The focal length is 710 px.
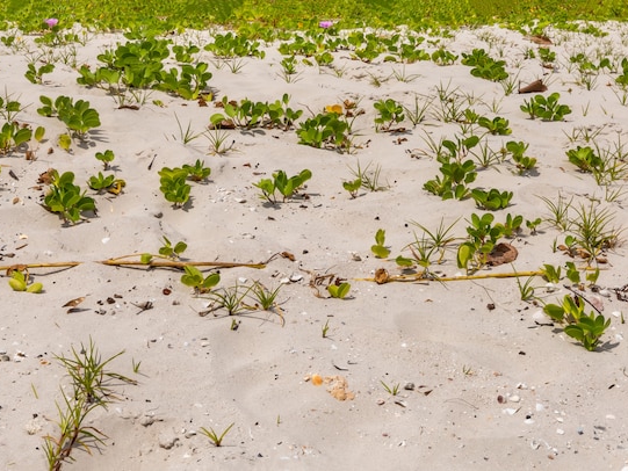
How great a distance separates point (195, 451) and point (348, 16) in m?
9.40

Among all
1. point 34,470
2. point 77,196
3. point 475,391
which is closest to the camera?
point 34,470

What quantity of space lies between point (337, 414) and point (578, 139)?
3.57 metres

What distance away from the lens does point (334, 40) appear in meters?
8.69

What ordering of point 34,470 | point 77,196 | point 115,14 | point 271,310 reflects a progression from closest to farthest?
point 34,470 < point 271,310 < point 77,196 < point 115,14

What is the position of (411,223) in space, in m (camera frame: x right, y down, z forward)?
(0.56, -0.07, 4.09)

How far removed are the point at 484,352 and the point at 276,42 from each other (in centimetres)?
618

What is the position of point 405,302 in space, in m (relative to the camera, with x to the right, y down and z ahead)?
(0.43, 0.32, 3.37)

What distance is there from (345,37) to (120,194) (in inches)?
190

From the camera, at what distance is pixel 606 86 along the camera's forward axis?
6.63 meters

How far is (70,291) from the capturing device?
334cm

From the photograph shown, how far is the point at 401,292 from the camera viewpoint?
3.46m

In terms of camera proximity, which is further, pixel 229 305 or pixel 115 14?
pixel 115 14

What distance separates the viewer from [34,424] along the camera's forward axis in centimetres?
251

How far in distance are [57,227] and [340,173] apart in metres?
1.85

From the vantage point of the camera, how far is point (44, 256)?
3623 millimetres

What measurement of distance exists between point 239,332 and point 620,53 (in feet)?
20.8

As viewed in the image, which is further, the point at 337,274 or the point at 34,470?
the point at 337,274

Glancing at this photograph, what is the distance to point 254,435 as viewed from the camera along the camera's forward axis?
2542 millimetres

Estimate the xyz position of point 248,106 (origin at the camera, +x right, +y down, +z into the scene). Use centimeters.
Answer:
(-49, -98, 539)

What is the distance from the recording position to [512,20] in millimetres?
10905

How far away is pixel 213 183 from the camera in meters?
4.53
